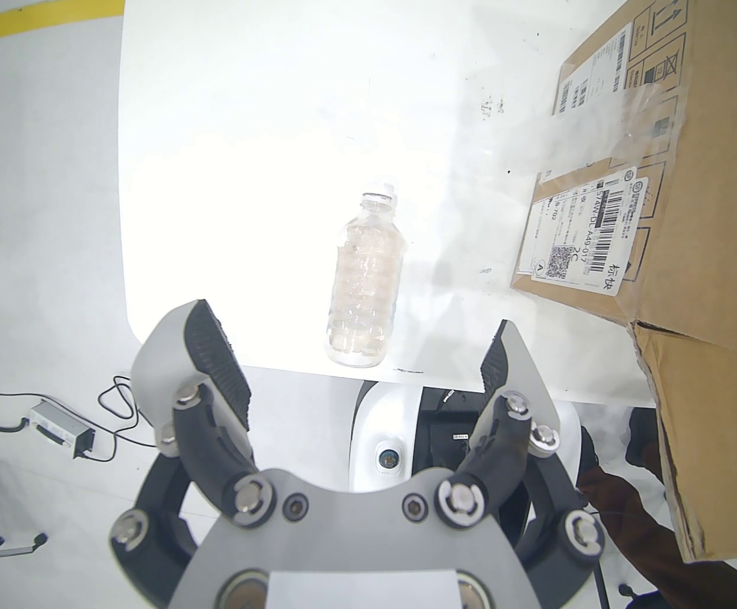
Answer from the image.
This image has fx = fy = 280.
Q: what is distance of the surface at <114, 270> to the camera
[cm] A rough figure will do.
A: roughly 95 centimeters
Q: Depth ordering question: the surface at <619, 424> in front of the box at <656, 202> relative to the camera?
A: no
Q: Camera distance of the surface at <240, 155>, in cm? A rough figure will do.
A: roughly 30 centimeters
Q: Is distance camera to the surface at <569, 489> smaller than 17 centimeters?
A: yes
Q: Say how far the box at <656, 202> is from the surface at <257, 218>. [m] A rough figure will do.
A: roughly 0.33 meters
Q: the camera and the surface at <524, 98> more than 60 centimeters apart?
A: no
